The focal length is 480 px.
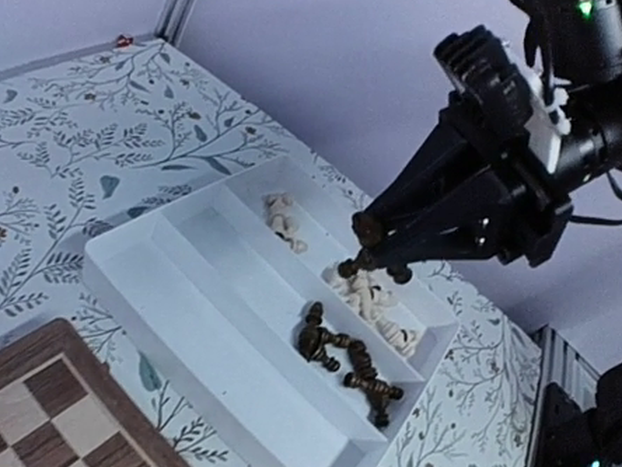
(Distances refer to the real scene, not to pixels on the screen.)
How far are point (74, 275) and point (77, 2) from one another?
379 mm

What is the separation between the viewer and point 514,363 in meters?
0.540

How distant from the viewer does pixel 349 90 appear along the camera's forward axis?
62.3 centimetres

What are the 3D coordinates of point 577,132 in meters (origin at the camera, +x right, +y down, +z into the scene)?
(0.153, -0.059, 0.242)

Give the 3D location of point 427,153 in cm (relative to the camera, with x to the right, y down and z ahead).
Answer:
(6.4, -4.4, 25.6)

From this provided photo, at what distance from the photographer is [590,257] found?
0.578 meters

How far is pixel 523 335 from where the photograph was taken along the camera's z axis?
591mm

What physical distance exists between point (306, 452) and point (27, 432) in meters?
0.201

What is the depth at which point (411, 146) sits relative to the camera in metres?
0.619

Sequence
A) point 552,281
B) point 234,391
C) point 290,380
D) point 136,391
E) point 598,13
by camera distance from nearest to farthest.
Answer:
point 598,13
point 136,391
point 234,391
point 290,380
point 552,281

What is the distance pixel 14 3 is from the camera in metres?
0.419

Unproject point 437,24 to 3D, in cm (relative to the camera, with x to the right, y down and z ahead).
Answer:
(15.6, -25.5, 53.4)

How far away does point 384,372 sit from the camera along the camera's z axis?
41.6cm

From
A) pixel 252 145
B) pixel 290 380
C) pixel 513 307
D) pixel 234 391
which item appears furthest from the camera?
pixel 513 307

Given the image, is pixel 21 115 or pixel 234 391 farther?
pixel 21 115

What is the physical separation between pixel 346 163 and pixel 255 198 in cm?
21.3

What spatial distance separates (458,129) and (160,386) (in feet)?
0.845

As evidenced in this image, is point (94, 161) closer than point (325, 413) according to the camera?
No

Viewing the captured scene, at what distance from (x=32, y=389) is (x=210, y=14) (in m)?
0.596

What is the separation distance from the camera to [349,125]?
0.644 m

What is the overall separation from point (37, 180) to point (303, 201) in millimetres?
278

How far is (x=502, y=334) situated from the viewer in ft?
1.861
